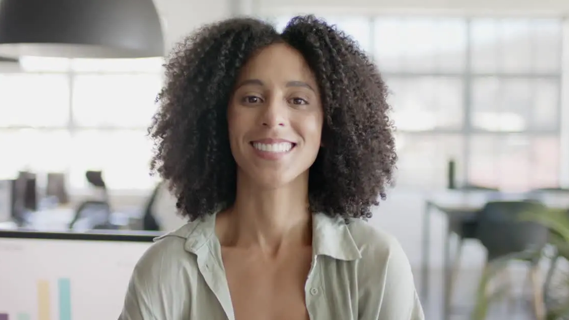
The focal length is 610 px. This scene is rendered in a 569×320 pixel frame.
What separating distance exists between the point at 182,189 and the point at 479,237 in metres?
3.25

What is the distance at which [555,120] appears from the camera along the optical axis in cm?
641

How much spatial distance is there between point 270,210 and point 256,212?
28mm

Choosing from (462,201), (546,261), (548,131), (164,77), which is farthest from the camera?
(548,131)

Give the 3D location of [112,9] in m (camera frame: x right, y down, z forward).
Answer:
(-0.46, -0.41, 1.63)

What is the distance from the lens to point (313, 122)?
1.09 meters

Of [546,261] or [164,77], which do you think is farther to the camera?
[546,261]

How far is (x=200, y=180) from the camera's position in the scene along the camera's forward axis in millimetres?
1181

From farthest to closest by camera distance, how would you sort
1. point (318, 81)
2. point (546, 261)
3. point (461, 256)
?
point (461, 256), point (546, 261), point (318, 81)

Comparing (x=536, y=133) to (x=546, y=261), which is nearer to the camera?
(x=546, y=261)

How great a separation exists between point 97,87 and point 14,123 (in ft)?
3.41

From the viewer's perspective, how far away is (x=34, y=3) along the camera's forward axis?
1.55 m

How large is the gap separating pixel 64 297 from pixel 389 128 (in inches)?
31.1

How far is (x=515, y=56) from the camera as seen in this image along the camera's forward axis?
646 cm

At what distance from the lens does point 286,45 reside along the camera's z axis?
1104 millimetres

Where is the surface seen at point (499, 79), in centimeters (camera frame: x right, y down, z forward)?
(225, -84, 644)

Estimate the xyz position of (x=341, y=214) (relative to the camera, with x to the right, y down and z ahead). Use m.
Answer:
(0.11, 0.10, 1.18)

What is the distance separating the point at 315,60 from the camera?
43.0 inches

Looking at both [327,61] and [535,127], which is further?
[535,127]

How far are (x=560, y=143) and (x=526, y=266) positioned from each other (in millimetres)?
2529

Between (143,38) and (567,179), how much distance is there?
18.5ft

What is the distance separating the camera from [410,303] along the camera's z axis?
107 centimetres

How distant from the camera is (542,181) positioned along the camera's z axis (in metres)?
6.48
